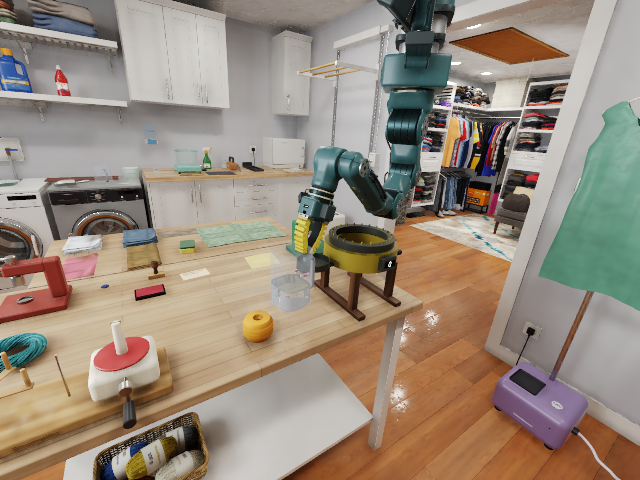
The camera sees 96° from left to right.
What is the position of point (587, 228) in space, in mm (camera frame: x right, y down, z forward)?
(1104, -47, 1186)

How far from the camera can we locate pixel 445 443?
136.6 cm

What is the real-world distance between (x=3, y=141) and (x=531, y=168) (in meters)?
6.479

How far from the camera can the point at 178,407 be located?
614mm

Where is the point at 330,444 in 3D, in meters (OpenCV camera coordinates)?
(0.042, 0.822, 1.155)

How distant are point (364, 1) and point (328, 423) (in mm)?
3013

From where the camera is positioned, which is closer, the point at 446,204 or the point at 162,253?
the point at 162,253

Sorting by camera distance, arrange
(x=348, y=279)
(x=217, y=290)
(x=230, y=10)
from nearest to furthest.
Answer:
(x=217, y=290) → (x=348, y=279) → (x=230, y=10)

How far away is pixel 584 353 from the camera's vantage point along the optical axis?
154.0 cm

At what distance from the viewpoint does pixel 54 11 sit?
6.713 feet

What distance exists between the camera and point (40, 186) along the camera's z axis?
2181 mm

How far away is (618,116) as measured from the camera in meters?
1.065

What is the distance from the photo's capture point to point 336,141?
9.987 feet

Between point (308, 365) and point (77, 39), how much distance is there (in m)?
2.816

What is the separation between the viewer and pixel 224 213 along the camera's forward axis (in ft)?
9.653

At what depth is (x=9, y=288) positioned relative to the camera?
2182mm

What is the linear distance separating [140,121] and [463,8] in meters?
2.824

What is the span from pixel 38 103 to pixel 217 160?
1483mm

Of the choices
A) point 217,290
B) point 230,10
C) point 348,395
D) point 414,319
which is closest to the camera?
point 217,290

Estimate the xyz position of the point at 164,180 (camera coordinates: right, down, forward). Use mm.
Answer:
(-1357, -519, 2510)

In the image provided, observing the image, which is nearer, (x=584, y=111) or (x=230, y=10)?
(x=584, y=111)

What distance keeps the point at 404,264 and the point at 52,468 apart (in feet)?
9.812

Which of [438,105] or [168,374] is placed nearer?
[168,374]
